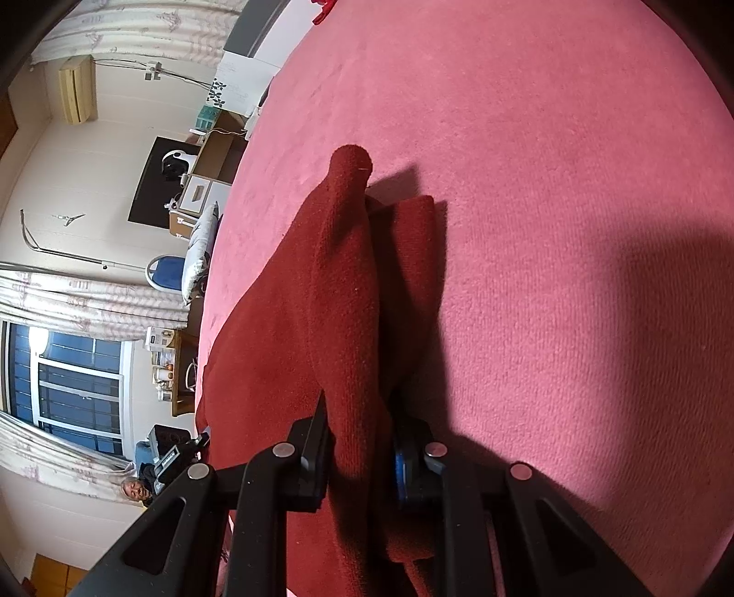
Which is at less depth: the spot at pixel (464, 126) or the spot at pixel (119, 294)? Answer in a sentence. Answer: The spot at pixel (464, 126) is nearer.
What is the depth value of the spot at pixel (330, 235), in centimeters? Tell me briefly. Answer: Around 9.6 centimetres.
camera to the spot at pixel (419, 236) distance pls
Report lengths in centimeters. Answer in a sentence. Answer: It's 9.3 centimetres away.
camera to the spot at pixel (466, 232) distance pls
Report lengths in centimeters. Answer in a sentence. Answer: I'd say 8.1 centimetres.
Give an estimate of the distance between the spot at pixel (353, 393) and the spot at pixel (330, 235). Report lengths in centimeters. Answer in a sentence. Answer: They're about 5.4 centimetres apart.
